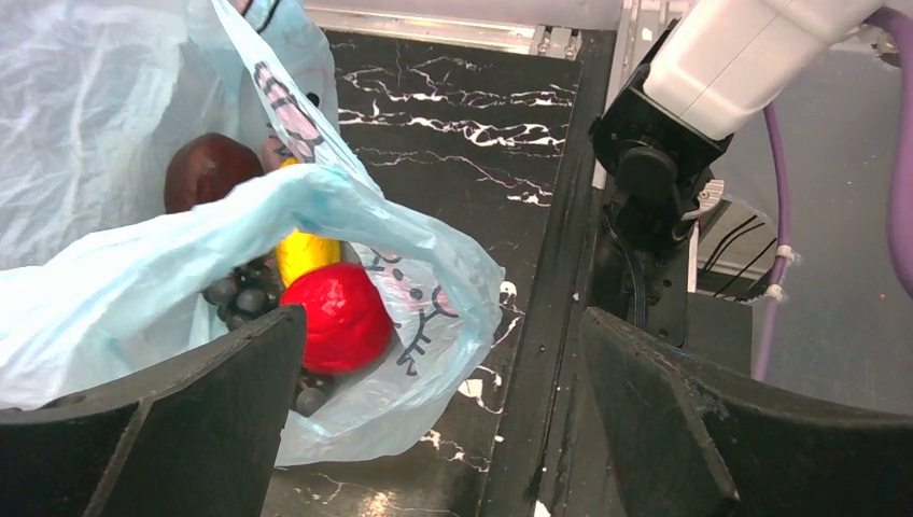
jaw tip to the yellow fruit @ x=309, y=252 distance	8 in
